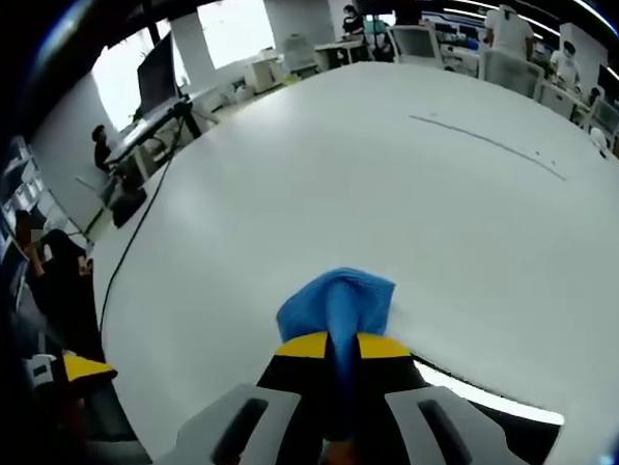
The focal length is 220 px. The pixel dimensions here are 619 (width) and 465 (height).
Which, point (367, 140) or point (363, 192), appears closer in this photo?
point (363, 192)

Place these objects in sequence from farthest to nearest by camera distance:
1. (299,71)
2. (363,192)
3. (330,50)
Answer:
(330,50) > (299,71) > (363,192)

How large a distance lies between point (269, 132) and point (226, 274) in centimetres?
27.9

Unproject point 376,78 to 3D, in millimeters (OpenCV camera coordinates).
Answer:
(185, -459, 508)

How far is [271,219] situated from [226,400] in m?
0.18

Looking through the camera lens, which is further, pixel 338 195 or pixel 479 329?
pixel 338 195

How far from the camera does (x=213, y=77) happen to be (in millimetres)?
3369

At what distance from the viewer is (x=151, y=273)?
0.21 metres

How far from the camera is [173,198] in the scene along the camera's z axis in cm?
30.6

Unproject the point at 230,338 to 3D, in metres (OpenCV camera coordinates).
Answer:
(-0.063, 0.081, 0.147)

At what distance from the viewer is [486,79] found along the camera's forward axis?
792 mm

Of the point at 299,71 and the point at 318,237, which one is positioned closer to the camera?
the point at 318,237

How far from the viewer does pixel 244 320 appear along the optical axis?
155mm

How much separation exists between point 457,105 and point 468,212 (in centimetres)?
33.5

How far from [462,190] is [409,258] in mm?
107

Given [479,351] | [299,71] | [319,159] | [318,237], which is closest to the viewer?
[479,351]

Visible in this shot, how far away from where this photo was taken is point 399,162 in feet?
0.75

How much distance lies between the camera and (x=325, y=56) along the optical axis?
2.84 m

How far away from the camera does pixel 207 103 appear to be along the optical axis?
3619mm

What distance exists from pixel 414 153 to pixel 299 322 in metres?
0.23

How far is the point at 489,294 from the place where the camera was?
0.382 feet

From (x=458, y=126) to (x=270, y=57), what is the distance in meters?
4.20

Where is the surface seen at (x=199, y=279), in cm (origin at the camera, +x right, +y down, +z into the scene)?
(-10.8, 4.5, 19.0)
